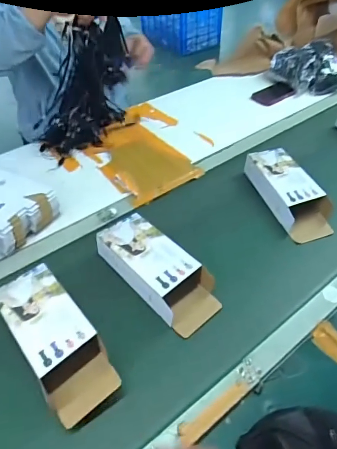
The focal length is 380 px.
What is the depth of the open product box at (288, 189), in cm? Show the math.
Edge pixels: (261, 151), (323, 237)
True size ≈ 24.1 cm
Size in pixels = √((323 - 261)² + (237 - 151)²) = 106 px
Distance = focal length × true size / size in pixels = 380 × 24.1 / 106 = 86.4 cm
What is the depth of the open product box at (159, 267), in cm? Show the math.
Edge pixels: (115, 223), (209, 319)
True size ≈ 24.9 cm
Size in pixels = √((209 - 115)² + (319 - 223)²) = 134 px
Distance = focal length × true size / size in pixels = 380 × 24.9 / 134 = 70.6 cm
